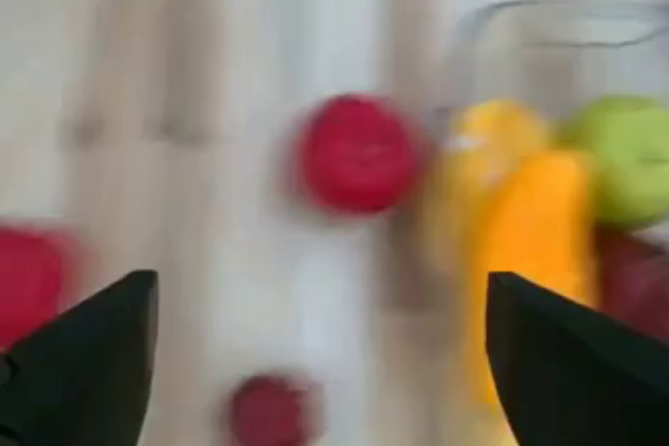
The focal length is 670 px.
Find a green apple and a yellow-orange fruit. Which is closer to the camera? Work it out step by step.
Green apple: at (639, 159), depth ≈ 33.4 cm
Yellow-orange fruit: at (526, 225), depth ≈ 26.9 cm
Compare the depths: 26.9 < 33.4
Closer to the camera: yellow-orange fruit
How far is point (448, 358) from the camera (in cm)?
36.6
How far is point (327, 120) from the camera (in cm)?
33.0
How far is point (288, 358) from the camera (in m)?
0.353
